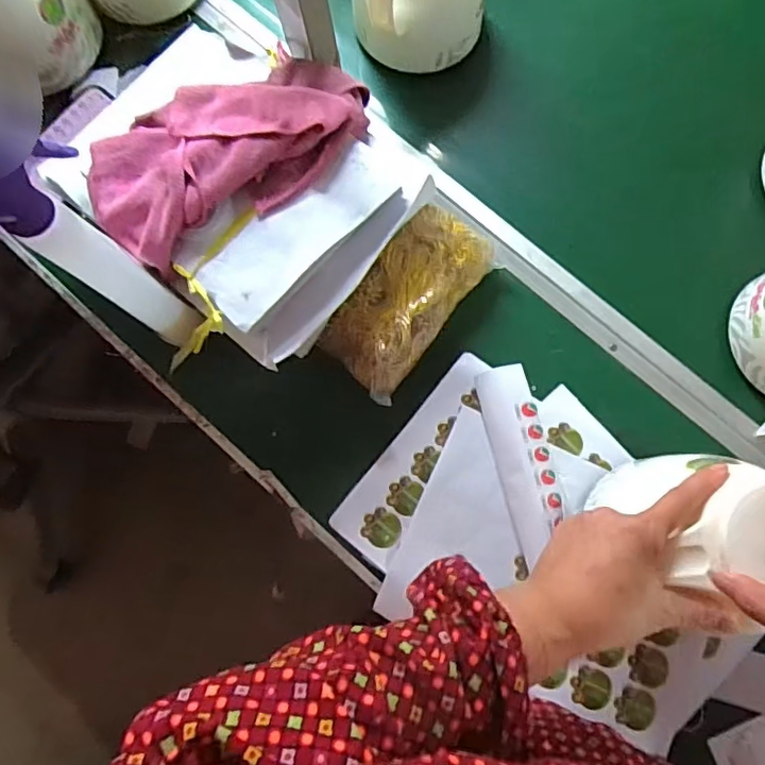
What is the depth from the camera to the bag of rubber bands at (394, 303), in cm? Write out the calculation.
Edge pixels: (464, 222), (350, 373)
Real size parallel to the image plane ~ 17.9 cm
Size in the image = sqrt((464 - 350)**2 + (373 - 222)**2) = 189 px
Focal length ~ 610 px
Depth = focal length * real size / size in the image = 610 * 17.9 / 189 = 57.8 cm
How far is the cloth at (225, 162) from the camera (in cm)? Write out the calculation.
Edge pixels: (100, 228), (348, 74)
Real size parallel to the image plane ~ 24.2 cm
Size in the image = sqrt((348 - 100)**2 + (228 - 74)**2) = 292 px
Depth = focal length * real size / size in the image = 610 * 24.2 / 292 = 50.6 cm
